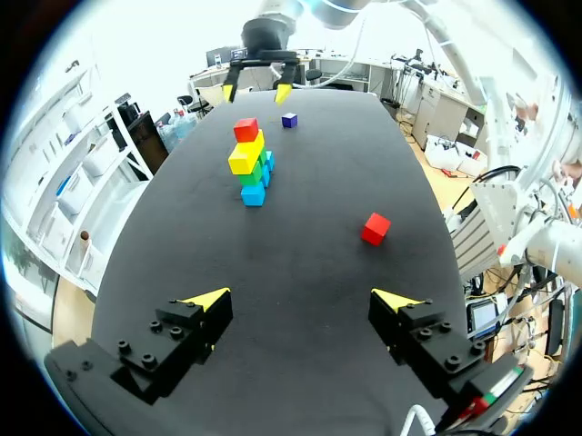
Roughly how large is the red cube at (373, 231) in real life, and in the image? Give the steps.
True size ≈ 4.1 cm
Opposite edges: (368, 241), (382, 216)
Size in pixels = √((382 - 368)² + (241 - 216)²) = 29 px
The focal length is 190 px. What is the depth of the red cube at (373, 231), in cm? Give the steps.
Distance = focal length × true size / size in pixels = 190 × 4.1 / 29 = 26.9 cm
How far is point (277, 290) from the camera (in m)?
0.235
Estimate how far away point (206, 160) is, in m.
0.414
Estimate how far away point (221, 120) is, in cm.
55.6
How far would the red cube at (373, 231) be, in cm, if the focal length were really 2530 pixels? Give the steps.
Distance = focal length × true size / size in pixels = 2530 × 4.1 / 29 = 357.7 cm
